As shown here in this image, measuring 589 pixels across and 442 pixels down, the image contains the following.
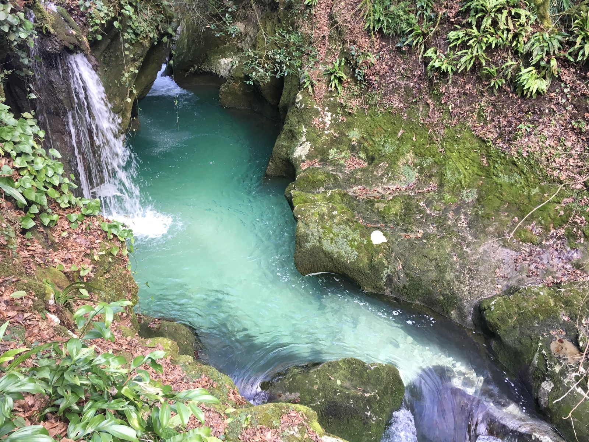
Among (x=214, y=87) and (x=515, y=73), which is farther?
(x=214, y=87)

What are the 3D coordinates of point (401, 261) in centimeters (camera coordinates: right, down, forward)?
(221, 83, 718)

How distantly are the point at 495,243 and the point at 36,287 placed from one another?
7.68m

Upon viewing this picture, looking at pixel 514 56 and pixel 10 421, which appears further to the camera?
pixel 514 56

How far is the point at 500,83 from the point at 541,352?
5477mm

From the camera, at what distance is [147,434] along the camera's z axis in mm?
2338

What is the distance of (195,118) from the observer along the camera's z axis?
41.5ft

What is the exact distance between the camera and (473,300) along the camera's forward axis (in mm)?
6785

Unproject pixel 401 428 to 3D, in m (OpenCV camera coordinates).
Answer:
(1.63, 3.16, 5.34)

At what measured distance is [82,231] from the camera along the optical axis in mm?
4895

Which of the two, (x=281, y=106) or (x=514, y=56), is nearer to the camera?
(x=514, y=56)

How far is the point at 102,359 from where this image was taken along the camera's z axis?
7.76 feet

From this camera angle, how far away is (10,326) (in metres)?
3.11

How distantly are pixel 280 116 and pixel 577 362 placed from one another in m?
10.2

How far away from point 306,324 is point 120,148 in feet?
22.9

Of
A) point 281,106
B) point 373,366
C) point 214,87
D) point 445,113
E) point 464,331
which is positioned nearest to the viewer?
point 373,366

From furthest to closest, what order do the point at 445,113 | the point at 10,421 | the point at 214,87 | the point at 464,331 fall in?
the point at 214,87 > the point at 445,113 > the point at 464,331 > the point at 10,421

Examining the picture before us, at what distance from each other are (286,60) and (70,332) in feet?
28.2

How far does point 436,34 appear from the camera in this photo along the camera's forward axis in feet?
27.0

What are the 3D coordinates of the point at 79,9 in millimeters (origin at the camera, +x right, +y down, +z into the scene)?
(-4150, -4086, 6734)

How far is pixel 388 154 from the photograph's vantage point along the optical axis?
8.60m

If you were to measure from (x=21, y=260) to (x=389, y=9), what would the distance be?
9.08m

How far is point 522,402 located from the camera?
5.72 metres
